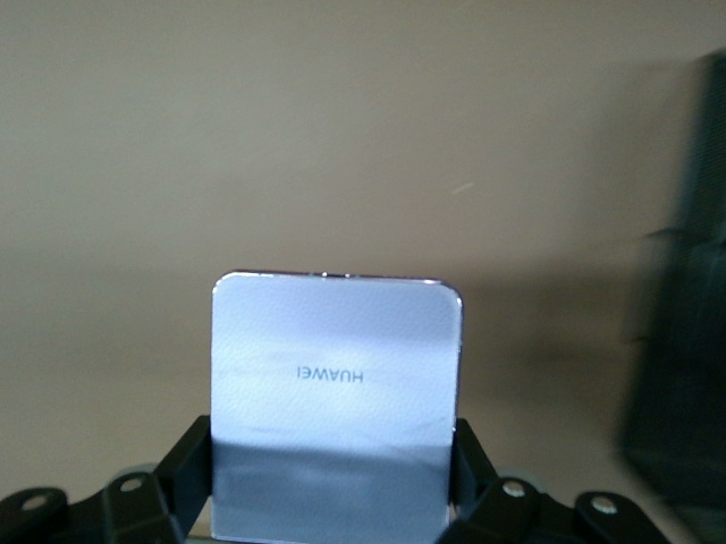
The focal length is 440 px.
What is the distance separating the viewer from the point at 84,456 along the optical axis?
39.9cm

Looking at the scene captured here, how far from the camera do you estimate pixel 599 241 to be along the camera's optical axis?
34.6 cm

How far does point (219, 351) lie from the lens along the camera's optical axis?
138 mm

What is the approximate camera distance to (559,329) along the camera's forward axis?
0.36 m

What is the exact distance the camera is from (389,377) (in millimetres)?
130

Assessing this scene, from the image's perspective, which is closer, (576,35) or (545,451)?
(576,35)

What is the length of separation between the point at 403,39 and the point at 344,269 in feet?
0.60

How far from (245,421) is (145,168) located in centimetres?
29.4

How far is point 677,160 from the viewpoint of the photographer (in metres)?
0.33

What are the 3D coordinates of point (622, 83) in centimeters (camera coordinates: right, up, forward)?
(19.2, 14.3, 32.5)

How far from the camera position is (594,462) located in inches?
14.81

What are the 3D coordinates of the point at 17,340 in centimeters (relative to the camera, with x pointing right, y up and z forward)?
(-30.8, -5.9, 38.5)

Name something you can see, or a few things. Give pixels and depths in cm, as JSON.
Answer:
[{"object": "phone", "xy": [338, 384], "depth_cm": 13.1}]

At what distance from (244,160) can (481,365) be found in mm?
257

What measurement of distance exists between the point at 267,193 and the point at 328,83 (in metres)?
0.10

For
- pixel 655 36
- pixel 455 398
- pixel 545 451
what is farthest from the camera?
pixel 545 451

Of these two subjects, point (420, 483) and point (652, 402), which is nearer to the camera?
point (420, 483)

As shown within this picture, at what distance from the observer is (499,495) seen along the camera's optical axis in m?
0.10
